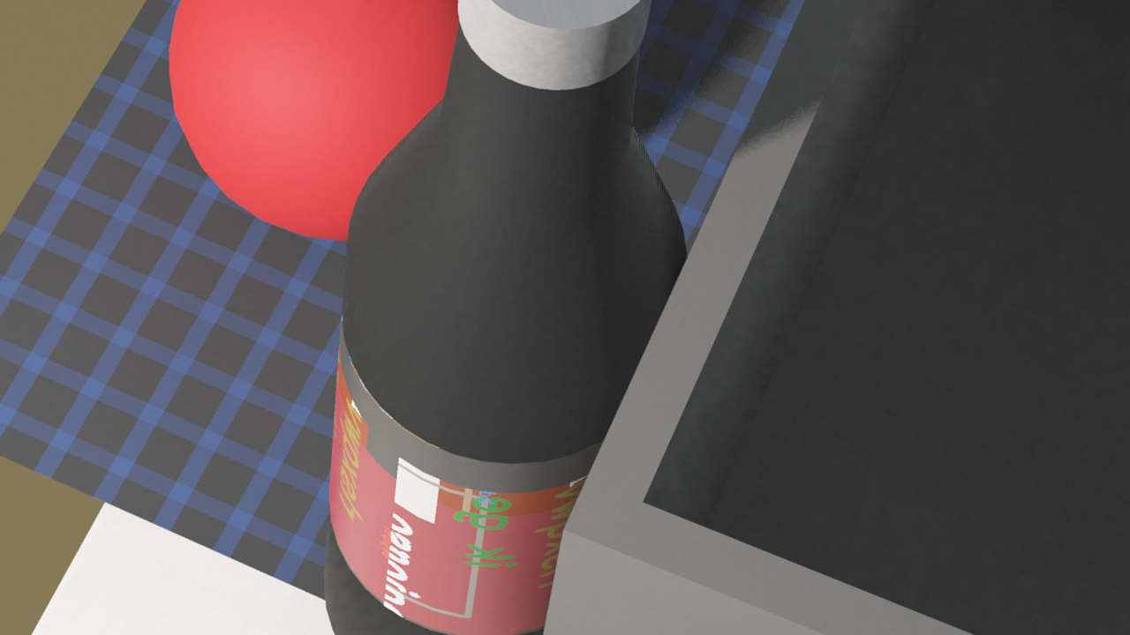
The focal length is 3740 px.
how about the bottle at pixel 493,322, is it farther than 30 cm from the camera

yes

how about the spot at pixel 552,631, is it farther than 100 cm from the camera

no

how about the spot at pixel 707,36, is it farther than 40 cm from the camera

yes

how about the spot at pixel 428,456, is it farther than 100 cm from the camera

no

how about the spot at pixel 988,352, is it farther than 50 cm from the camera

yes

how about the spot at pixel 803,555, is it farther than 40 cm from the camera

yes

